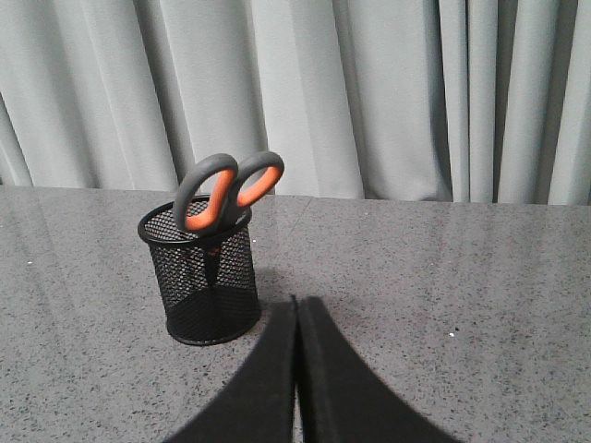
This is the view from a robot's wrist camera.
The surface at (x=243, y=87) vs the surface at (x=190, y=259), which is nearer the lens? The surface at (x=190, y=259)
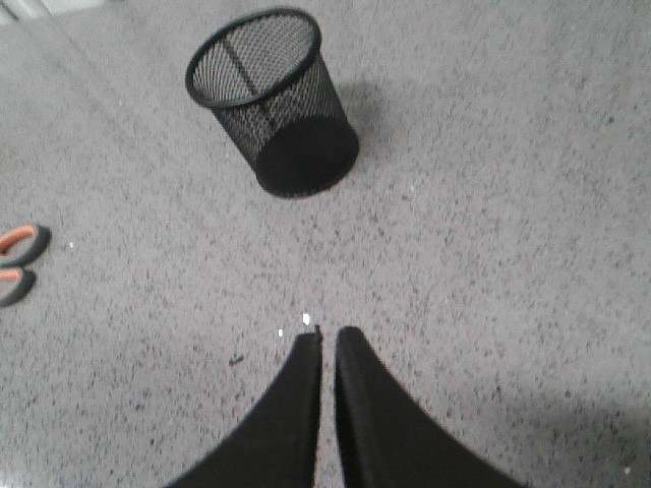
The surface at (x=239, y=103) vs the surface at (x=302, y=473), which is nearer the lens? The surface at (x=302, y=473)
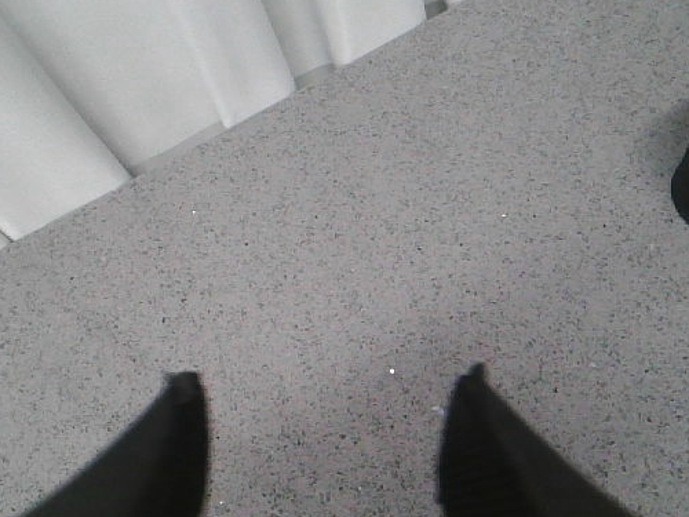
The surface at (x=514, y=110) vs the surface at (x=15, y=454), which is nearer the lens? The surface at (x=15, y=454)
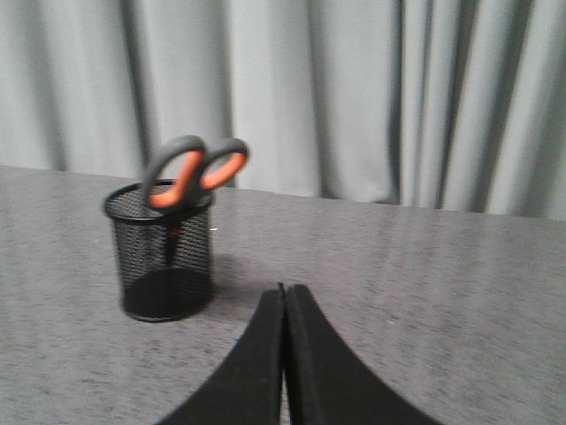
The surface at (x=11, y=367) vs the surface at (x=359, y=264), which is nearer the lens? The surface at (x=11, y=367)
